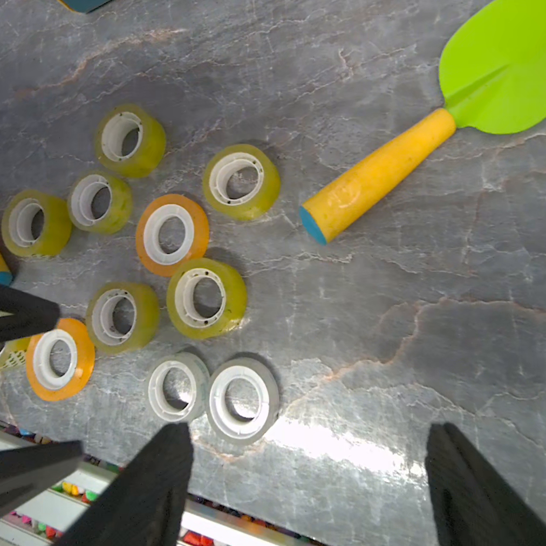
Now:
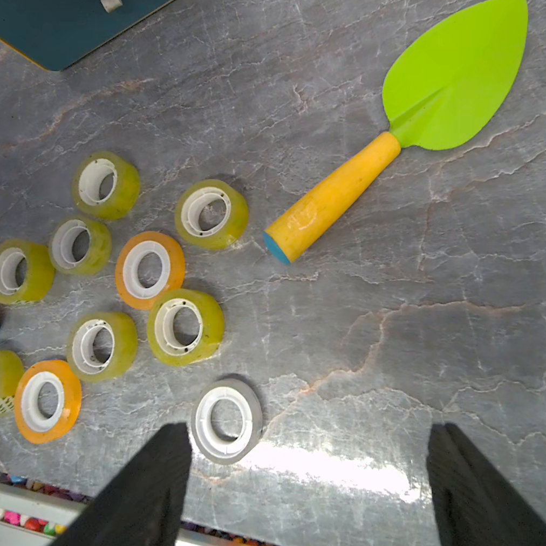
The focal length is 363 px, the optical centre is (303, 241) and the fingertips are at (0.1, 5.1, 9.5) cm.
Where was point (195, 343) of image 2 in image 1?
[216, 316]
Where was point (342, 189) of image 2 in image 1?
[389, 168]
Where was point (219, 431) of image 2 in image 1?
[234, 411]
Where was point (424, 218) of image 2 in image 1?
[473, 208]
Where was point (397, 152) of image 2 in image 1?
[451, 132]
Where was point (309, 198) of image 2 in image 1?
[352, 175]
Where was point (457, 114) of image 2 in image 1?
[522, 96]
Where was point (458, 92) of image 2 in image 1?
[525, 71]
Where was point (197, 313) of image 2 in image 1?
[220, 285]
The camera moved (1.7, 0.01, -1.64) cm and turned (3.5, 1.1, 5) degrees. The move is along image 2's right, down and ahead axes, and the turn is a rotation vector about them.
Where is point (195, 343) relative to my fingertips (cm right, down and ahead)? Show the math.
In image 1: (216, 316)
Lens distortion: small
Without the rotation = (216, 316) rotated by (-3.5, -1.1, -5) degrees = (215, 348)
Disparity in x = 215 - 195 = 20 px
Pixels from centre = 215 - 303 = -88 px
Depth = (focal length × move right - pixels from centre × move ahead) / disparity = (363 × 1.7 - (-88) × (-1.64)) / 20 = (617.1 - 144.32) / 20 = 472.78 / 20 = 23.6 cm
Right of the camera ≈ -7.0 cm
Down from the camera ≈ 6.2 cm
Offset = (right, down, depth) - fingertips = (-7.0, 6.2, 23.6) - (0.1, 5.1, 9.5) = (-7.1, 1.1, 14.1) cm
Between the fingers? no
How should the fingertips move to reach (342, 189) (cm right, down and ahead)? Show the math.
In image 1: (389, 168)
Lens distortion: small
Without the rotation = (389, 168) rotated by (-3.5, -1.1, -5) degrees = (375, 184)
Disparity in x = 375 - 342 = 33 px
Pixels from centre = 375 - 303 = 72 px
Depth = (focal length × move right - pixels from centre × move ahead) / disparity = (363 × 1.7 - 72 × (-1.64)) / 33 = (617.1 - (-118.08)) / 33 = 735.18 / 33 = 22.3 cm
Right of the camera ≈ 2.4 cm
Down from the camera ≈ -3.0 cm
Offset = (right, down, depth) - fingertips = (2.4, -3.0, 22.3) - (0.1, 5.1, 9.5) = (2.3, -8.1, 12.8) cm
Between the fingers? no
